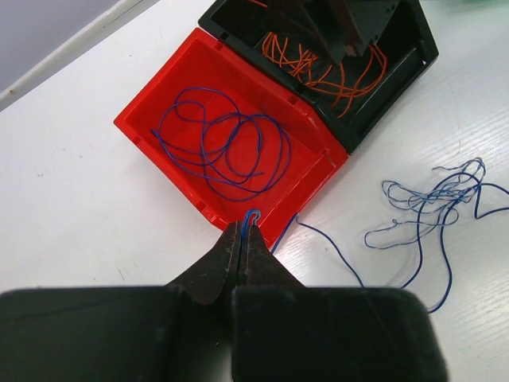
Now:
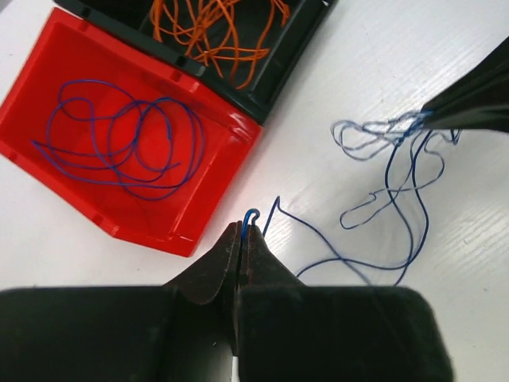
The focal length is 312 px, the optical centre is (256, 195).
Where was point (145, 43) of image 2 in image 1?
[270, 69]
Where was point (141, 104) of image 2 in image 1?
[241, 117]
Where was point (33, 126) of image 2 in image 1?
[152, 118]
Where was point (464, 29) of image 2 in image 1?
out of view
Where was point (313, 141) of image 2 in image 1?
[389, 176]
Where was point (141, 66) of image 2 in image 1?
[263, 86]
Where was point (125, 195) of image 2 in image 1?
[210, 191]
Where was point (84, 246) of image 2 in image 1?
[160, 228]
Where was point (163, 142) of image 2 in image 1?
[251, 151]
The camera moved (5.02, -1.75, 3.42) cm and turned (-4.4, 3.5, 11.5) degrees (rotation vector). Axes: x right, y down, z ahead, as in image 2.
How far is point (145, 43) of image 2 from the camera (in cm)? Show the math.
Same point in image 1: (270, 69)
Lens distortion: small
Corrected for the turn = (270, 69) rotated by (4.4, -3.5, -11.5) degrees = (222, 42)
Disparity in x = 222 - 145 = 77 px
Pixels from centre = 222 - 256 = -34 px
Depth = (focal length × move right - pixels from centre × move ahead) / disparity = (312 × 5.02 - (-34) × 3.42) / 77 = (1566.24 - (-116.28)) / 77 = 1682.52 / 77 = 21.9 cm
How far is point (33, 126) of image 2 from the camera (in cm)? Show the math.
Same point in image 1: (152, 118)
Lens distortion: small
Corrected for the turn = (152, 118) rotated by (4.4, -3.5, -11.5) degrees = (112, 115)
Disparity in x = 112 - 33 = 79 px
Pixels from centre = 112 - 256 = -144 px
Depth = (focal length × move right - pixels from centre × move ahead) / disparity = (312 × 5.02 - (-144) × 3.42) / 79 = (1566.24 - (-492.48)) / 79 = 2058.72 / 79 = 26.1 cm
